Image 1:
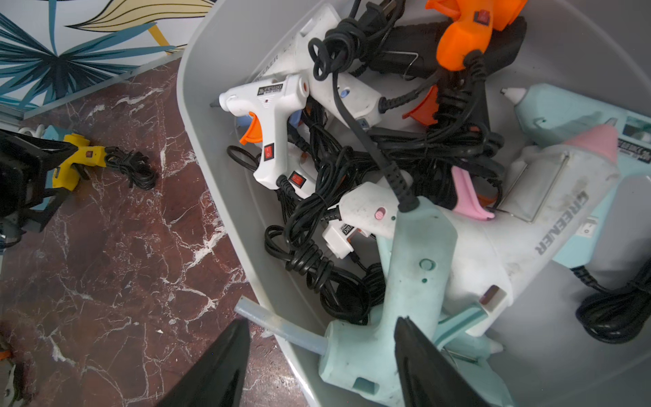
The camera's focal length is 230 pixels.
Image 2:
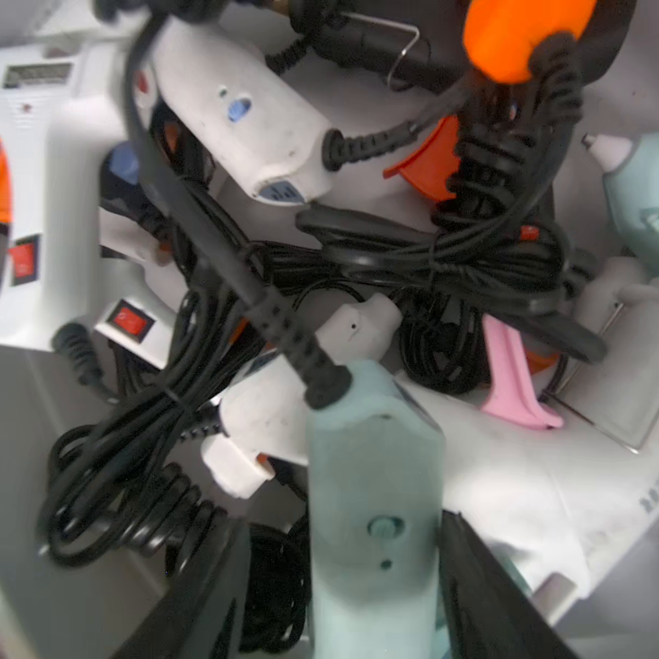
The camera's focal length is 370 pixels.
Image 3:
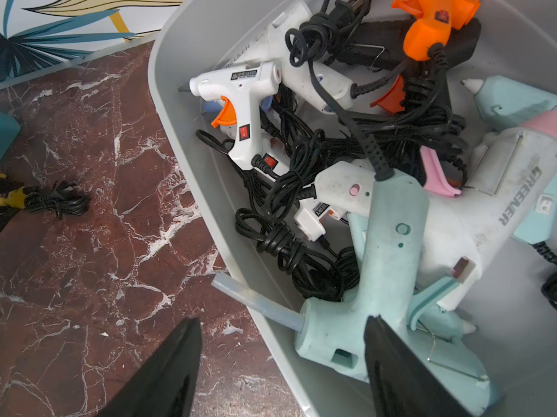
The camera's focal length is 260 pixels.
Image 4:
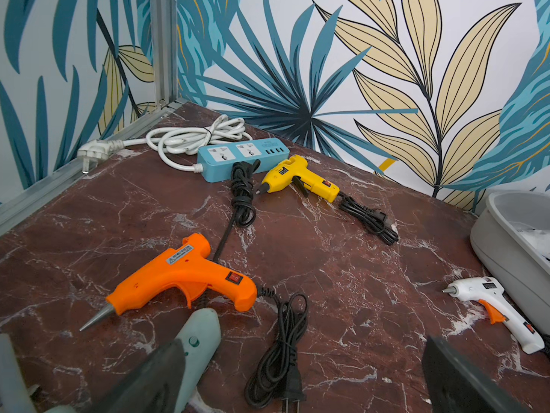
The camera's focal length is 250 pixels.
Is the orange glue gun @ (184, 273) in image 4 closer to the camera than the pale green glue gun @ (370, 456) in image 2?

No.

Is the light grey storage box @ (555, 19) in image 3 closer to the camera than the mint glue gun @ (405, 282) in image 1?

No.

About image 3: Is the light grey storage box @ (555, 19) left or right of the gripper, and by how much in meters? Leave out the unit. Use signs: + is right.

+0.221

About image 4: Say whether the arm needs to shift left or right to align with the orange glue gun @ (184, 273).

left

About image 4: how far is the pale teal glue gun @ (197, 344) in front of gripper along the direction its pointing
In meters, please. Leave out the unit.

0.081

